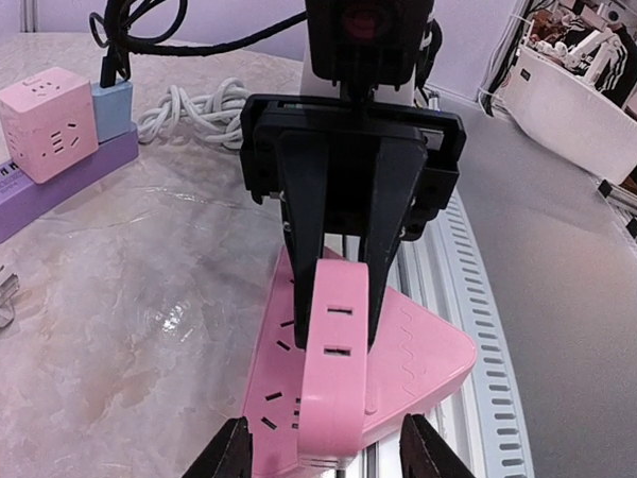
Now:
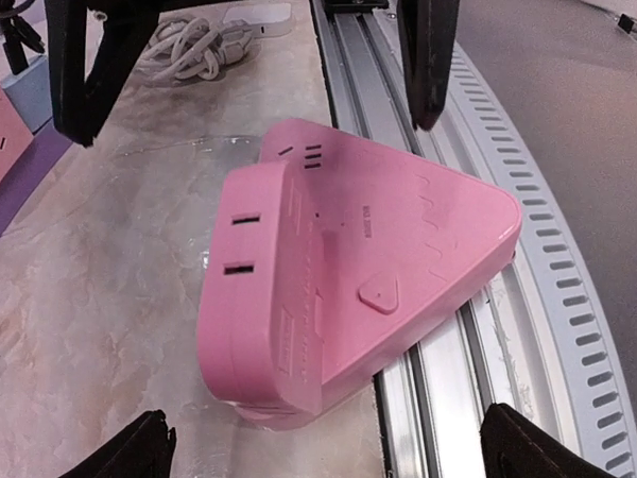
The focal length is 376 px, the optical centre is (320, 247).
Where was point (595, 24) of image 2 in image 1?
[577, 185]
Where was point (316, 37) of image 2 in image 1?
hidden
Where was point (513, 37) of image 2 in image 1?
[502, 187]
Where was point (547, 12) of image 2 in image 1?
[538, 168]
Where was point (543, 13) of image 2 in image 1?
[534, 169]
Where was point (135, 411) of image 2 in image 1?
[140, 402]
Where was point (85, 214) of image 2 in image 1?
[125, 231]
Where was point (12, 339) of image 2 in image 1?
[31, 309]
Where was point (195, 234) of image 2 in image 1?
[220, 280]
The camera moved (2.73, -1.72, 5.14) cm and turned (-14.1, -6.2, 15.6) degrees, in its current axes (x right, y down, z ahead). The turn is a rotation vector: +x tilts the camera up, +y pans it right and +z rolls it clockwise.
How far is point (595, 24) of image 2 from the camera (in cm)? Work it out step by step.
In image 1: (577, 185)
Lens distortion: too large to triangulate
Depth: about 38.0 cm
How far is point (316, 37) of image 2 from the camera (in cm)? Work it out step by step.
In image 1: hidden, so can't triangulate
Depth: about 31.6 cm
